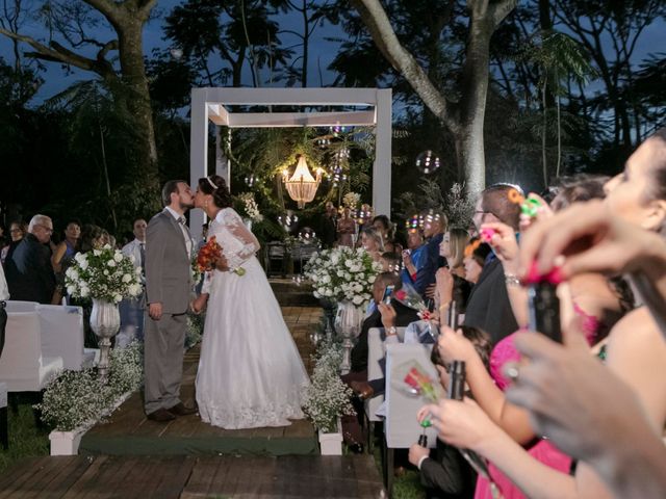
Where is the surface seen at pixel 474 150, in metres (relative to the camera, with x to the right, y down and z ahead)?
(2.70, -1.90, 15.52)

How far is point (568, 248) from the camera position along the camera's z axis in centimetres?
81

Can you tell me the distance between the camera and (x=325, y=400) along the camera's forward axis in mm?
6023

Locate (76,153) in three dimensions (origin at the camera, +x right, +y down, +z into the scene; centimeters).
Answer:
(-547, -205, 1728)

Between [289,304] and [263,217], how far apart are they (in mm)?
2008

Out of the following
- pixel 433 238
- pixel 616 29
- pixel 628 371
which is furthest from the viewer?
pixel 616 29

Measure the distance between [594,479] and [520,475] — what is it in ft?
0.51

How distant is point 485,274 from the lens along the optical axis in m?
3.70

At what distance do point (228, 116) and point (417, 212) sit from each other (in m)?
6.19

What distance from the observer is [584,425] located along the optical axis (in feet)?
2.28

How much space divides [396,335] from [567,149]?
740 inches

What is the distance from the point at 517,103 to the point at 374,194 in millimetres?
16065

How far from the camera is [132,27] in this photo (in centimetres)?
1786

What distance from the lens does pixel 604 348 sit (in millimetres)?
1812

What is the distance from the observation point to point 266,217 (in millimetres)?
17812

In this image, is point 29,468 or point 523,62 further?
point 523,62

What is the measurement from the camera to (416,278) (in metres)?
7.66

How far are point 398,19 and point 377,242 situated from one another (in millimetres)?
21031

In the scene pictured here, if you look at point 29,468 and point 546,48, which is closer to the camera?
point 29,468

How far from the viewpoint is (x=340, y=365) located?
7266 millimetres

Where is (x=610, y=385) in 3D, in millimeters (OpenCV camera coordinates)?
(239, 117, 699)

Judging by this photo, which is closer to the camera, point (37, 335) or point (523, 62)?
point (37, 335)

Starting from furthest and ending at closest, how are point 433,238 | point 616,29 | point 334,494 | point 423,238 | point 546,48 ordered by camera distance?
point 616,29 → point 546,48 → point 423,238 → point 433,238 → point 334,494
